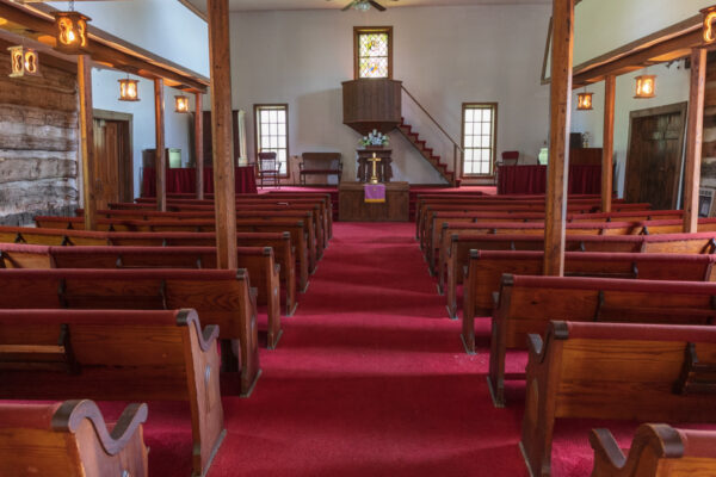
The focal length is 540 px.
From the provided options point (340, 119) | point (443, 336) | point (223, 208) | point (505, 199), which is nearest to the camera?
point (223, 208)

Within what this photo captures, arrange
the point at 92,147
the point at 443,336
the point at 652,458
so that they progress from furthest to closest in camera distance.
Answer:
the point at 92,147 > the point at 443,336 > the point at 652,458

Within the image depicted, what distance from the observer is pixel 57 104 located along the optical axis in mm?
8211

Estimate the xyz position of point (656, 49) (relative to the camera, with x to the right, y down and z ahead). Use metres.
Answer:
(3.43, -2.17, 6.23)

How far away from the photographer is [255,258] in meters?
3.69

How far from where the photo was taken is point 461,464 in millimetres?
2326

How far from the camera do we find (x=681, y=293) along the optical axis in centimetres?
273

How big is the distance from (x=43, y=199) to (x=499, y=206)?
6.46 meters

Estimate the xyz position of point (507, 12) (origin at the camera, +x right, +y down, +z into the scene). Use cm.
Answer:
(382, -577, 1385)

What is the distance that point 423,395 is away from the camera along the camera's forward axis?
118 inches

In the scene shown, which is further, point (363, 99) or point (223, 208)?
point (363, 99)

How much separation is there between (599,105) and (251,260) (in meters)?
11.3

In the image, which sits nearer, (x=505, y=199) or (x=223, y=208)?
(x=223, y=208)

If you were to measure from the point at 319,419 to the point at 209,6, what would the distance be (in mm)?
2380

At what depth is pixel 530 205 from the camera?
7.36 meters

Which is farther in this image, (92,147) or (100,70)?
(100,70)

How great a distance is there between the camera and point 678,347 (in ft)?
6.68

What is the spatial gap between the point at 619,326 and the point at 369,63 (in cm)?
1322

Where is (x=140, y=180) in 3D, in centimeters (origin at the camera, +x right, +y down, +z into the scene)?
(-430, -114, 1072)

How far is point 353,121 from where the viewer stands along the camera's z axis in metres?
13.1

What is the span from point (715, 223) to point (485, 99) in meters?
9.01

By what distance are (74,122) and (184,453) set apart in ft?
25.9

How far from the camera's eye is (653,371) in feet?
6.79
